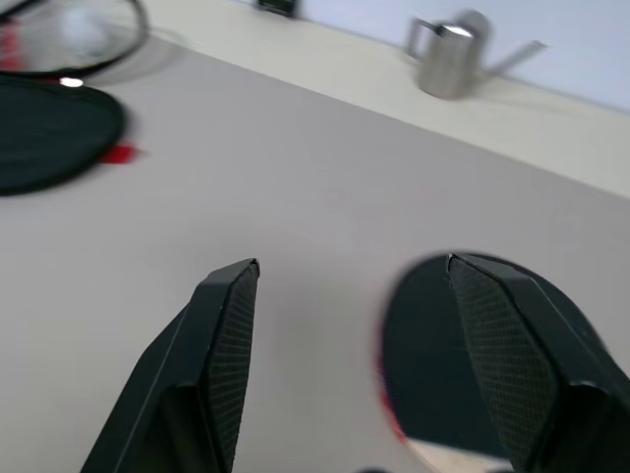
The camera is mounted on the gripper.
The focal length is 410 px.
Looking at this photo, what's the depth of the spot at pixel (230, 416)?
The spot at pixel (230, 416) sits about 0.072 m away.
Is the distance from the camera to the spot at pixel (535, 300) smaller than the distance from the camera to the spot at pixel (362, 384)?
yes
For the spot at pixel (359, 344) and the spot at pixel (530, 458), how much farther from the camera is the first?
The spot at pixel (359, 344) is farther by 0.160 m.
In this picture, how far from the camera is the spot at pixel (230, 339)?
Looks like 0.074 m.
